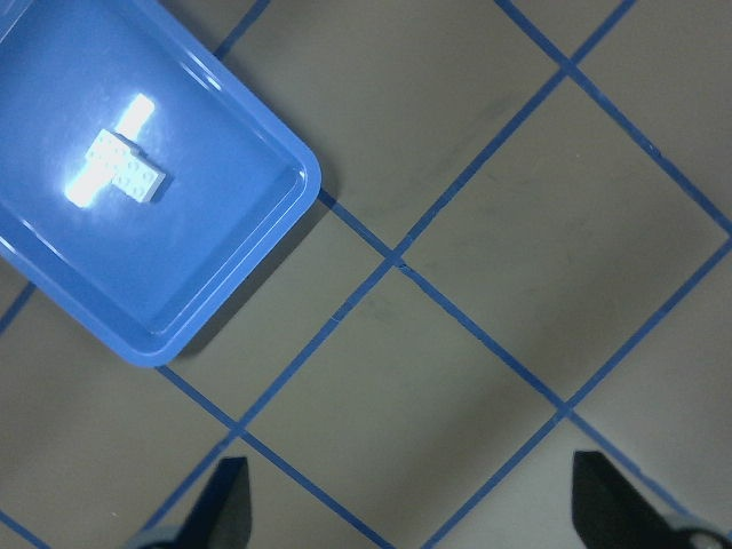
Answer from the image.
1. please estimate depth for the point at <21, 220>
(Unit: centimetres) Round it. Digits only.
51
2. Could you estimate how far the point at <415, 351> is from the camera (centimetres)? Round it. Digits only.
53
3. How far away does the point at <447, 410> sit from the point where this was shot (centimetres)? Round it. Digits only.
54
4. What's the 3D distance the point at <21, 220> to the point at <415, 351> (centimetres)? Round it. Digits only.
41
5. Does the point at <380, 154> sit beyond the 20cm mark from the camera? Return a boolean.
true
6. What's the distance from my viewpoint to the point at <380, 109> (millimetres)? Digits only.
494
